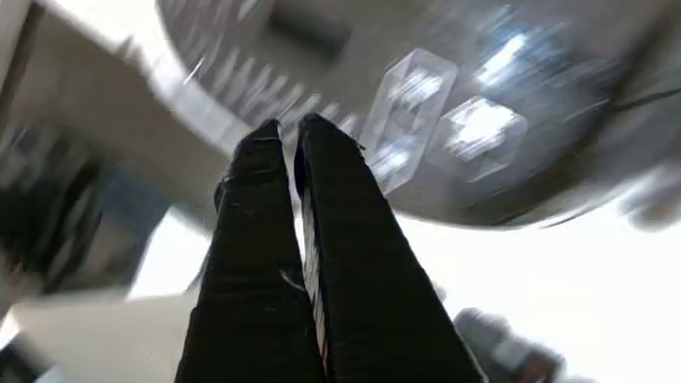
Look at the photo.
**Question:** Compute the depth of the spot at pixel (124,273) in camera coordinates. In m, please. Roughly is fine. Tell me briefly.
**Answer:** The spot at pixel (124,273) sits 0.75 m from the camera.

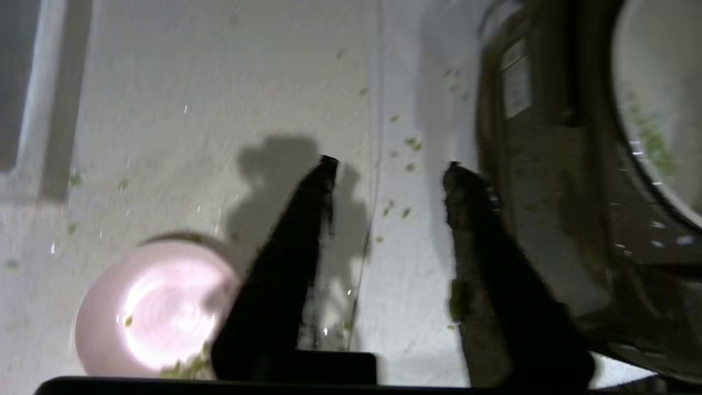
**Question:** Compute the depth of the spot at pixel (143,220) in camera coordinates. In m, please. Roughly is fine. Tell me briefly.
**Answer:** The spot at pixel (143,220) sits 0.31 m from the camera.

